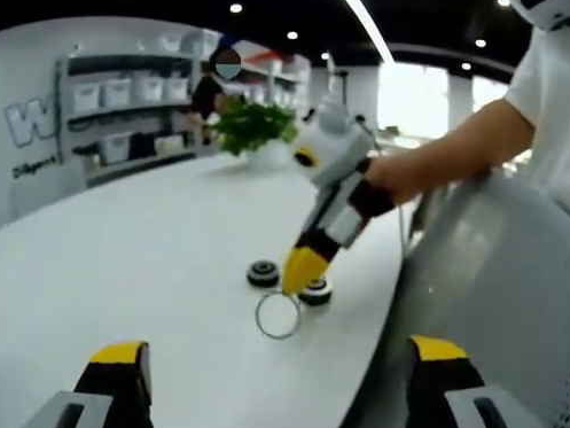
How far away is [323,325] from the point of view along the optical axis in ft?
0.799

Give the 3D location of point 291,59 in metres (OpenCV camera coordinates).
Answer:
(0.167, -2.933, 3.954)

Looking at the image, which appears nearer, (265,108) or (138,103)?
(265,108)

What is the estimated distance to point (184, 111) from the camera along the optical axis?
109.83 inches

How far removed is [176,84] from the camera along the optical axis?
2.078 metres

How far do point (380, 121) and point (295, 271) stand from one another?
5.469 metres

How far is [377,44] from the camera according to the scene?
131.21 inches

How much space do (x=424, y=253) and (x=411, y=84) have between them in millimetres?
5448

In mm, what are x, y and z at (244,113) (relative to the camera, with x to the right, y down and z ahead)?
(-153, -399, 896)

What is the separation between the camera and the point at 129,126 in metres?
2.203

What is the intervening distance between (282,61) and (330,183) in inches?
176.66

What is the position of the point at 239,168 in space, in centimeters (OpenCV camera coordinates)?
(-19.9, -20.3, 104.6)

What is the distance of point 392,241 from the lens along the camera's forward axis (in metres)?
0.425

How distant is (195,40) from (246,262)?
2.861 metres

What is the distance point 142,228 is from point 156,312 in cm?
28.0

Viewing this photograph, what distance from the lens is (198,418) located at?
0.135 m

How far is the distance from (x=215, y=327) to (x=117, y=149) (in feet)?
7.803

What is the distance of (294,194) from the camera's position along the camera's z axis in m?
0.676

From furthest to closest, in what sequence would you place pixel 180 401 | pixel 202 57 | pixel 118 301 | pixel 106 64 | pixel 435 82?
pixel 435 82, pixel 202 57, pixel 106 64, pixel 118 301, pixel 180 401

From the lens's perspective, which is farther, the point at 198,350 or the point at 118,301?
the point at 118,301

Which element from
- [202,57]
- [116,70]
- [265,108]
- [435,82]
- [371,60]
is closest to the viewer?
[265,108]

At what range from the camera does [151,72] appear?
2171 millimetres
